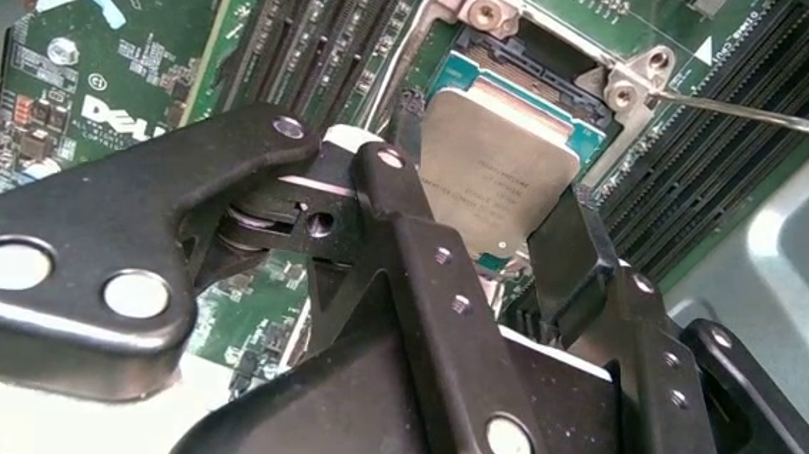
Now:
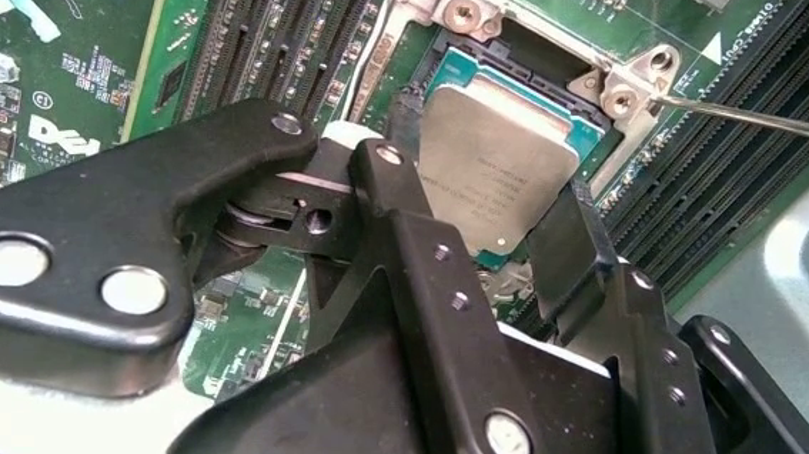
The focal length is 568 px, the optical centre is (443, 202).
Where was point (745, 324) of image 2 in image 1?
[727, 301]
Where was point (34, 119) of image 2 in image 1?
[88, 99]
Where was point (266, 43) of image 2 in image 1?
[305, 35]
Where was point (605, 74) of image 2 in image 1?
[609, 71]
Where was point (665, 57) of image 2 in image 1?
[662, 57]
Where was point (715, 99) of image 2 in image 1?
[706, 95]
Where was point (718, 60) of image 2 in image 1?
[708, 61]
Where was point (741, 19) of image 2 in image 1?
[729, 25]
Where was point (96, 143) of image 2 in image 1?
[143, 123]
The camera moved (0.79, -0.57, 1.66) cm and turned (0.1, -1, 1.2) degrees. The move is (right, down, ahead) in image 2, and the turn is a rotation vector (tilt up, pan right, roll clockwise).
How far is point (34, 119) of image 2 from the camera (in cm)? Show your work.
Same point in image 1: (88, 99)
Lens distortion: small
With the camera's turn undone = (88, 99) rotated by (-0.1, 1, -1.2) degrees = (100, 108)
Disparity in x = 100 − 34 = 66 px
Pixels from centre = 100 − 443 = -343 px
Depth = (focal length × move right − pixels from centre × move ahead) ÷ disparity = (568 × 0.79 − (-343) × 1.66) ÷ 66 = (448.72 − (-569.38)) ÷ 66 = 1018.1 ÷ 66 = 15.4 cm
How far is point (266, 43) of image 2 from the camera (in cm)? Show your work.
Same point in image 1: (305, 35)
Lens distortion: small
With the camera's turn undone = (305, 35) rotated by (-0.1, 1, -1.2) degrees = (312, 40)
Disparity in x = 312 − 266 = 46 px
Pixels from centre = 312 − 443 = -131 px
Depth = (focal length × move right − pixels from centre × move ahead) ÷ disparity = (568 × 0.79 − (-131) × 1.66) ÷ 46 = (448.72 − (-217.46)) ÷ 46 = 666.18 ÷ 46 = 14.5 cm
